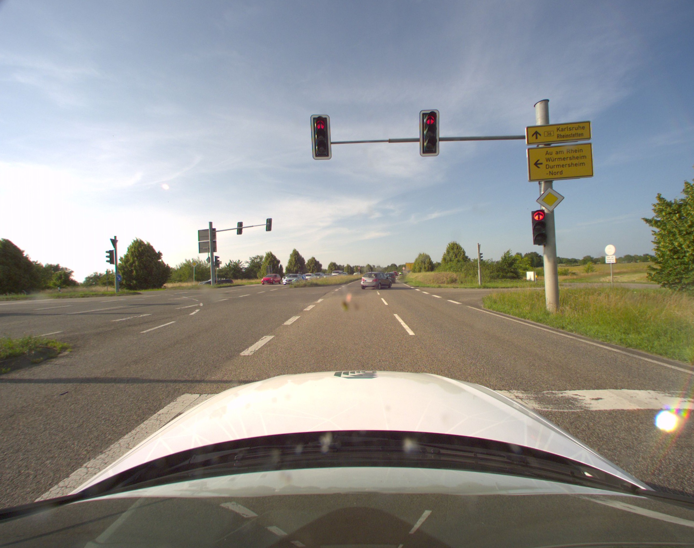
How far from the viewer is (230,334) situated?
657cm

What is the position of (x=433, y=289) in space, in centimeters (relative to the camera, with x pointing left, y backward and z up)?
(-714, -2281, -147)

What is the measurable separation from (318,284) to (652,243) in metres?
25.0

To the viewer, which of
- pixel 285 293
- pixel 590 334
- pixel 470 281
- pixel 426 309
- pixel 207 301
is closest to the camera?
pixel 590 334

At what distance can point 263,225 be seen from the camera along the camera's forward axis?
28.2 metres

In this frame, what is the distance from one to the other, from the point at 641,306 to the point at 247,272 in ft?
266

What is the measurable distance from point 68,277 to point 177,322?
75167 mm

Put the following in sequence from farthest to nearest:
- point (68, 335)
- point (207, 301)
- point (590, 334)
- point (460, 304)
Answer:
point (207, 301) → point (460, 304) → point (68, 335) → point (590, 334)

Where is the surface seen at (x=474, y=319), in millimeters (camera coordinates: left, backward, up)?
(-3932, -8332, -1495)

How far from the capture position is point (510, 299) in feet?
35.8

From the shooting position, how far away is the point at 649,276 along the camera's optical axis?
40.0ft

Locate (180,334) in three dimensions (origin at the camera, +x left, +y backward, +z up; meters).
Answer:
(4.37, -6.63, -1.56)

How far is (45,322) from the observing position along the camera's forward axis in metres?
8.73

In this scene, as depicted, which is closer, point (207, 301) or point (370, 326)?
point (370, 326)

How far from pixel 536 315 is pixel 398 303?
5964 mm

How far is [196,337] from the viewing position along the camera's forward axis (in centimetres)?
622

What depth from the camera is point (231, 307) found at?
39.2 feet

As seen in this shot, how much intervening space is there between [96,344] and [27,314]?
9280 millimetres

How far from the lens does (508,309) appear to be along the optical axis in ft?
31.5

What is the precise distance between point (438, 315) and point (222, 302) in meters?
11.2

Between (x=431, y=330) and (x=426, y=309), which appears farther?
(x=426, y=309)

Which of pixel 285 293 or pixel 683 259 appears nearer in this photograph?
pixel 683 259

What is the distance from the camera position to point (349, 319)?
8.47 metres
